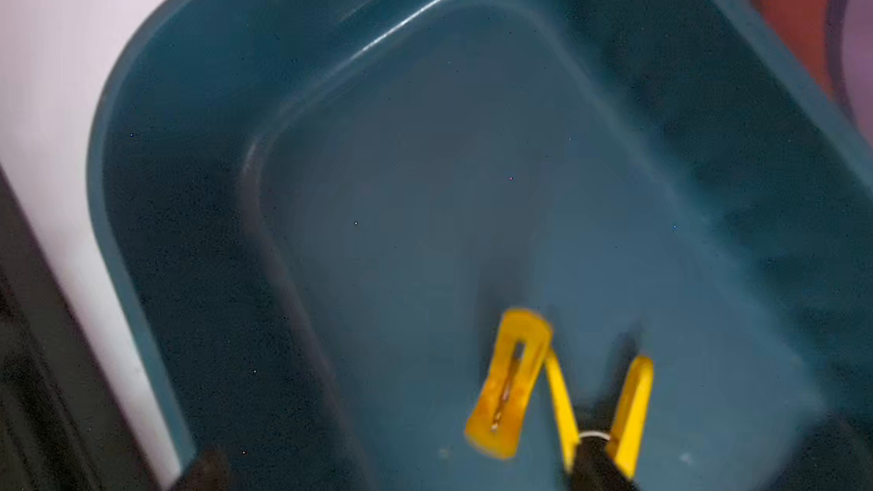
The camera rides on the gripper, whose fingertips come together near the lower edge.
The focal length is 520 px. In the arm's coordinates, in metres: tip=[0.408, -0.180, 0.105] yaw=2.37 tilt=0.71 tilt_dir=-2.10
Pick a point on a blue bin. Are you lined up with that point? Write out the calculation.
Blue bin: at (731, 71)
Going straight down, the gripper lands at: (458, 395)
Error right in the picture ≈ 0.073 m
Error up in the picture ≈ 0.080 m
Picture right, in the arm's axes = (cos(yaw), sin(yaw)) = (cos(2.37), sin(2.37)) = (-0.717, 0.697)
Picture up, in the arm's axes = (-sin(yaw), cos(yaw)) = (-0.697, -0.717)
Move = error right * picture right + error up * picture up = 0.073 * (-0.717, 0.697) + 0.080 * (-0.697, -0.717) = (-0.108, -0.006) m
New position = tip + move = (0.408, -0.180) + (-0.108, -0.006) = (0.300, -0.186) m
Length of the move = sqrt((-0.108)^2 + (-0.006)^2) = 0.108 m
Lined up (within 0.02 m)? 0.108 >= 0.02, so no
